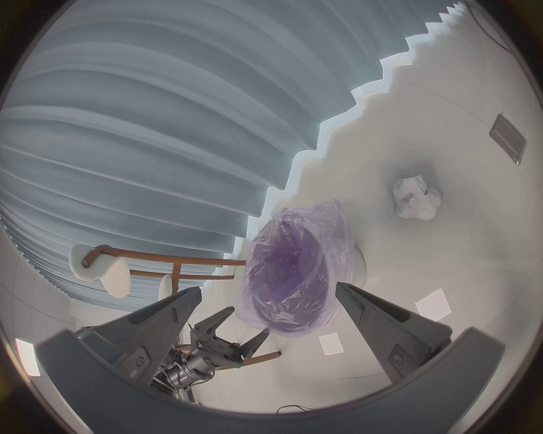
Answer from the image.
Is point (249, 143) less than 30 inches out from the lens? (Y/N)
Y
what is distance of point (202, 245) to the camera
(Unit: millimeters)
802 millimeters
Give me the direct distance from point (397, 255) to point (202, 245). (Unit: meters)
0.882 meters
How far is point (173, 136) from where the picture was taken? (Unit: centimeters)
34.6 centimeters
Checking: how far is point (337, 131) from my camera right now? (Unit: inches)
19.0 inches
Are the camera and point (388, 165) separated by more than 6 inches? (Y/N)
Y
